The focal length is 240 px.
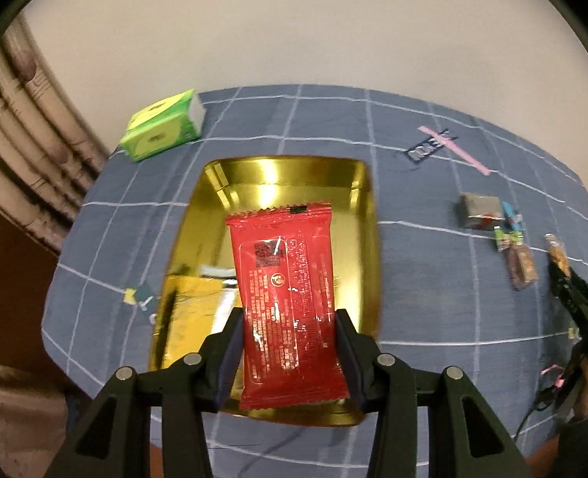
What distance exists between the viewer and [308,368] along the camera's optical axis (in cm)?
10.0

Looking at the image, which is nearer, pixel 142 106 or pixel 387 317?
pixel 387 317

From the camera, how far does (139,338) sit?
0.20 meters

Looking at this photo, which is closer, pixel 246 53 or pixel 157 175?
pixel 157 175

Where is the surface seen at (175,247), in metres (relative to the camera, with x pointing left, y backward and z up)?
(0.109, -0.199, -0.007)

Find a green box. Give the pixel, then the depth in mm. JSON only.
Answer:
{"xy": [161, 128], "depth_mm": 302}

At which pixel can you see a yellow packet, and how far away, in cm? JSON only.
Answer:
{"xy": [188, 311], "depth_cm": 18.4}

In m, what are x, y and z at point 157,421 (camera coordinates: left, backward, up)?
(0.141, -0.161, -0.187)

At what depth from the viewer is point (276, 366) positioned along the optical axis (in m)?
0.10

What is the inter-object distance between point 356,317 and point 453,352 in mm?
112

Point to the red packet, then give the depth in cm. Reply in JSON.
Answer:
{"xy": [289, 292], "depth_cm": 11.2}

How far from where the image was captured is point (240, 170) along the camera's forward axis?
258 mm

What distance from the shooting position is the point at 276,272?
0.378 ft

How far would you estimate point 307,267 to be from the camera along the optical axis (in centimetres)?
11.6

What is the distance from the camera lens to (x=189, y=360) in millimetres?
70

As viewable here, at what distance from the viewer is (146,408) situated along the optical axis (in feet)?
0.18

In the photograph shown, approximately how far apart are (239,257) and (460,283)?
0.23 meters

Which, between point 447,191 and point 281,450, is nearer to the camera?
point 281,450

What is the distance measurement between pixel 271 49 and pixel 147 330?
486 millimetres

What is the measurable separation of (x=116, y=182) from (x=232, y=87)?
0.30 m
